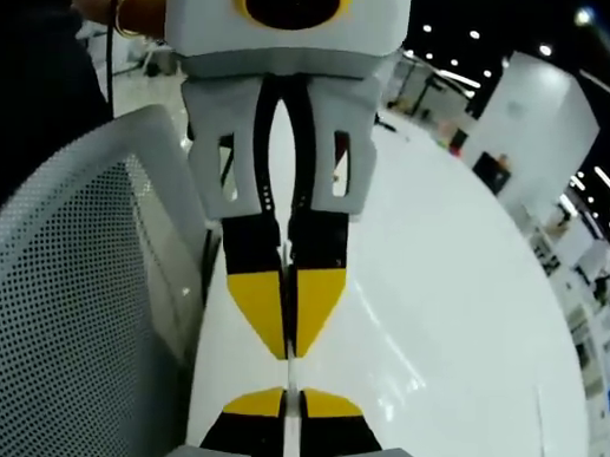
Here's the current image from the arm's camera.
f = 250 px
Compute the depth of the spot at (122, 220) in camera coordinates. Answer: 166 millimeters
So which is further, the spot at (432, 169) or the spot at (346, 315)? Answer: the spot at (432, 169)
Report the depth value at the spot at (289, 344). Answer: 101 millimeters
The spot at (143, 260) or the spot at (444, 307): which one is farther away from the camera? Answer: the spot at (444, 307)
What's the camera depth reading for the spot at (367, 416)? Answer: 174 millimeters
